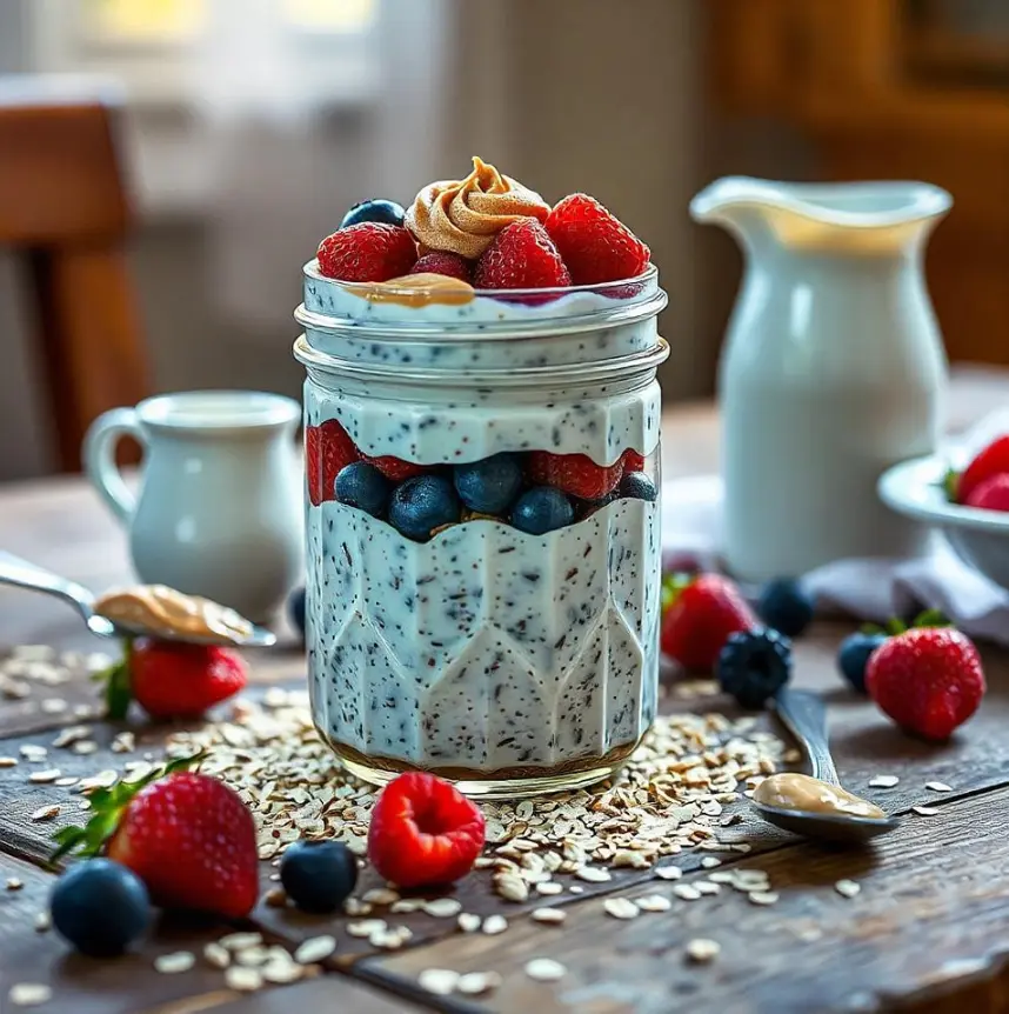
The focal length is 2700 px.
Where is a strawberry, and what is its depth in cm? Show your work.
Position in the image: (175, 840)
Edge pixels: (91, 805), (258, 871)
Apparent size = sqrt((258 - 91)**2 + (871 - 805)**2) = 180 px
True size ~ 3.5 cm
Depth = focal length * true size / apparent size = 2700 * 3.5 / 180 = 52.5 cm
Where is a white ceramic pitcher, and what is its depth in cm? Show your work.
Position in the image: (824, 367)
Edge pixels: (810, 568), (839, 184)
Apparent size = sqrt((839 - 810)**2 + (568 - 184)**2) = 385 px
True size ~ 11.2 cm
Depth = focal length * true size / apparent size = 2700 * 11.2 / 385 = 78.5 cm
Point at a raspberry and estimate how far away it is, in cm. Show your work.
Position in the image: (423, 832)
Edge pixels: (372, 821), (482, 844)
Apparent size = sqrt((482 - 372)**2 + (844 - 821)**2) = 112 px
True size ~ 2.3 cm
Depth = focal length * true size / apparent size = 2700 * 2.3 / 112 = 55.4 cm
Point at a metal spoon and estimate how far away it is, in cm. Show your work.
Position in the image: (821, 768)
Edge pixels: (787, 687), (839, 840)
Apparent size = sqrt((839 - 787)**2 + (840 - 687)**2) = 162 px
True size ~ 3.6 cm
Depth = focal length * true size / apparent size = 2700 * 3.6 / 162 = 60.0 cm
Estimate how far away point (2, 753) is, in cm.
63.2
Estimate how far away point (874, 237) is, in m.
0.770
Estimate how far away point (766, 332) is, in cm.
78.5
